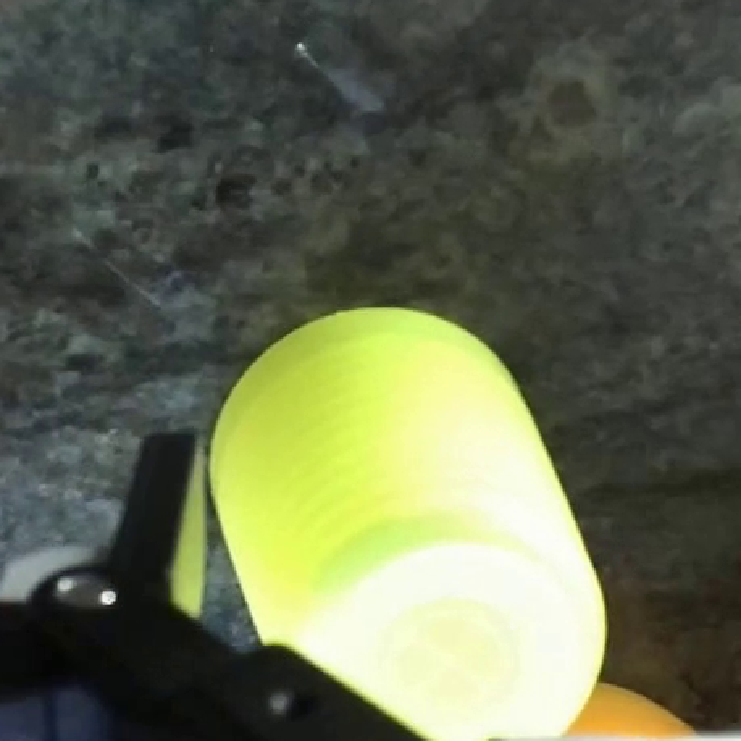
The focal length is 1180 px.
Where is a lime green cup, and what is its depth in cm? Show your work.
Pixel: (388, 491)
Edges: (245, 598), (559, 482)
Span in pixels = sqrt((559 - 245)^2 + (598 - 482)^2) = 335 px
Physical span: about 6.1 cm
Depth = focal length * physical span / span in pixels = 1180 * 6.1 / 335 = 21.5 cm
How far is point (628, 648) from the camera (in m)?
0.301
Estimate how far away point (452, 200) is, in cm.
25.9
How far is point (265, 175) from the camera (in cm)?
25.4
